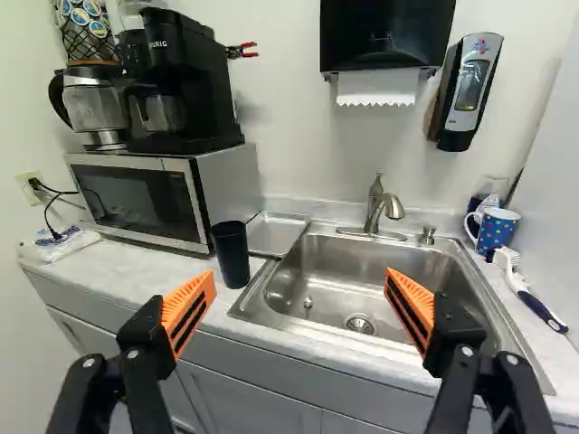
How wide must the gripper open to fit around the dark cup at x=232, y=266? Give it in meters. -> 0.075 meters
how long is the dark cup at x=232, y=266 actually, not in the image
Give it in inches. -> 7.0 inches
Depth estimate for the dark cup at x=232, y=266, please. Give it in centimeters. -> 54.9 centimeters
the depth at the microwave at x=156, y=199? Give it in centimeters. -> 63.5 centimeters
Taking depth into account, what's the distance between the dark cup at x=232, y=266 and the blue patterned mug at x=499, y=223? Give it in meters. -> 0.775 meters
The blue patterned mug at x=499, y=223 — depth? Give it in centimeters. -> 62.5 centimeters
